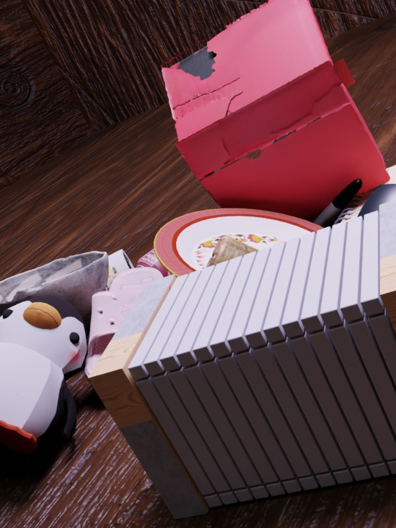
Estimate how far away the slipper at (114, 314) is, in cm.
82.5
